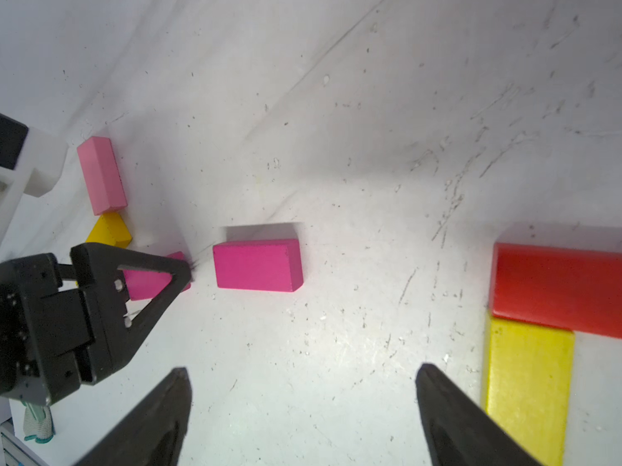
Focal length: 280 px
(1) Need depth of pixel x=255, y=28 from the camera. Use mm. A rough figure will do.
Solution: Along the camera's viewing axis, pixel x=255, y=28 is 171 millimetres out.
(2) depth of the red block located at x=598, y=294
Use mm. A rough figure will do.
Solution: The red block located at x=598, y=294 has a depth from the camera of 115 millimetres.
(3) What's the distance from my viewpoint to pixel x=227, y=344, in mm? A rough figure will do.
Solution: The z-distance from the camera to pixel x=227, y=344 is 222 millimetres.
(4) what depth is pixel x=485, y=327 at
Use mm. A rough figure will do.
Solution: In this image, the depth of pixel x=485, y=327 is roughly 144 millimetres.
